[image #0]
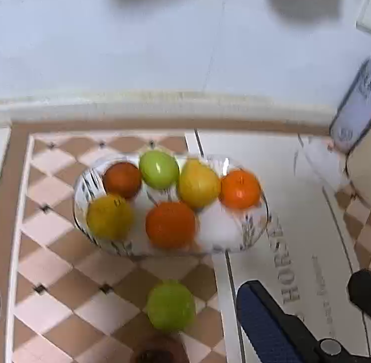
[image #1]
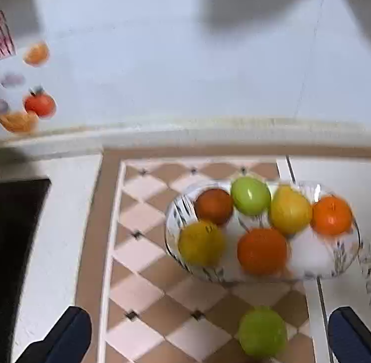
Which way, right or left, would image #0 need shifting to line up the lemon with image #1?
Right.

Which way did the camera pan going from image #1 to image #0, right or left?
Right.

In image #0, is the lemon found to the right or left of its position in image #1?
Left.

